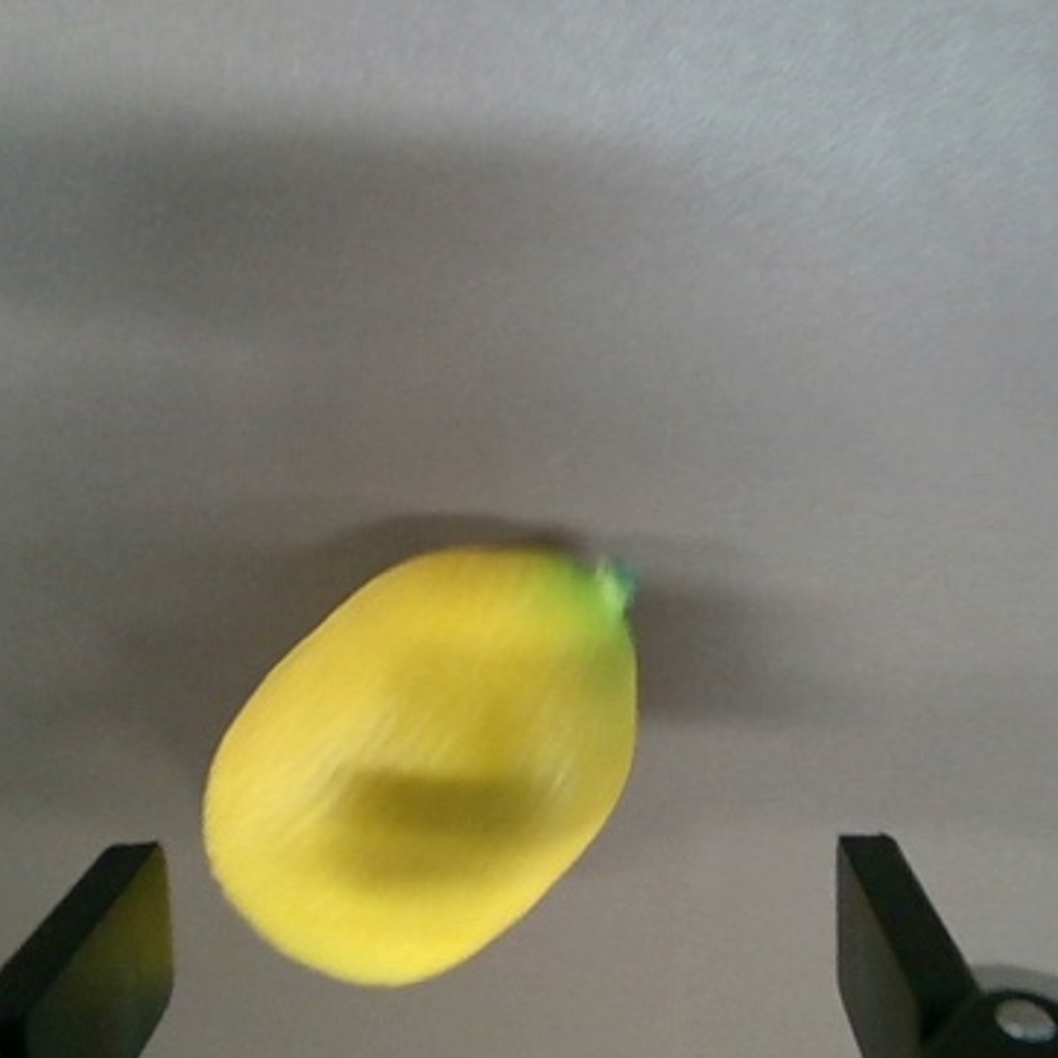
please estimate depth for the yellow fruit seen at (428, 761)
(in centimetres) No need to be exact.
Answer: Roughly 17 cm.
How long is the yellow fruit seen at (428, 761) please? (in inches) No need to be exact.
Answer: Roughly 3 in.
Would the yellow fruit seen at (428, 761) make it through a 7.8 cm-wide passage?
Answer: Yes.
